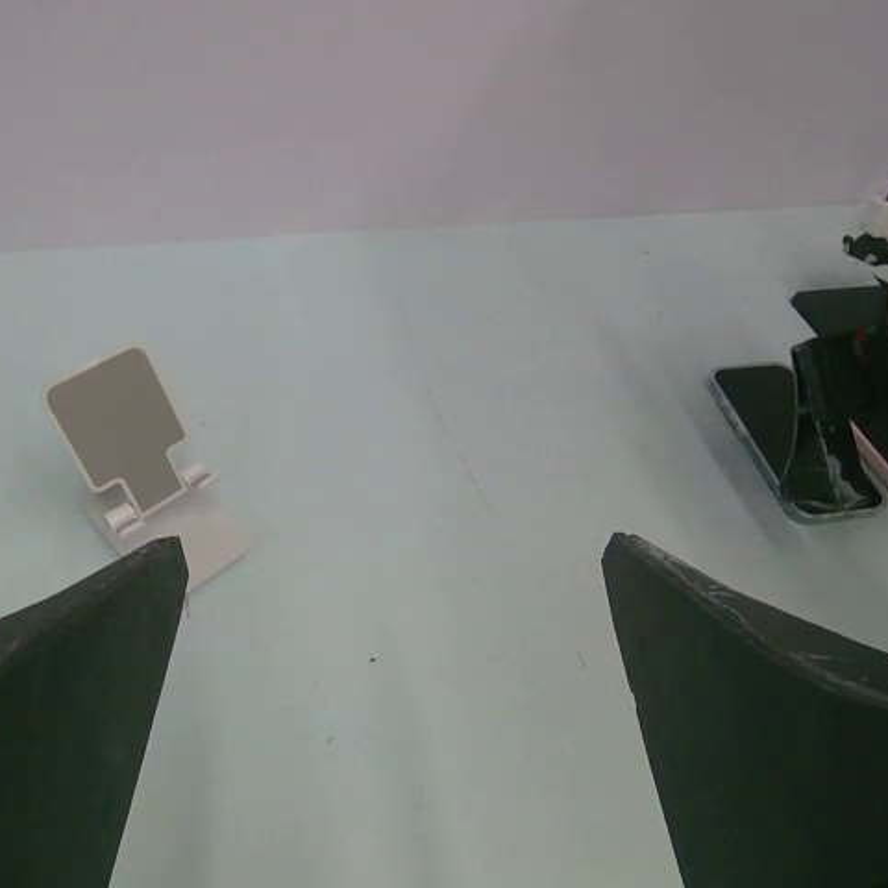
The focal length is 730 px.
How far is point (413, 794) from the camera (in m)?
0.373
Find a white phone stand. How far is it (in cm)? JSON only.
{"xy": [111, 411], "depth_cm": 40.6}
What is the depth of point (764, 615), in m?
0.098
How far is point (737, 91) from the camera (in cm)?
66.7
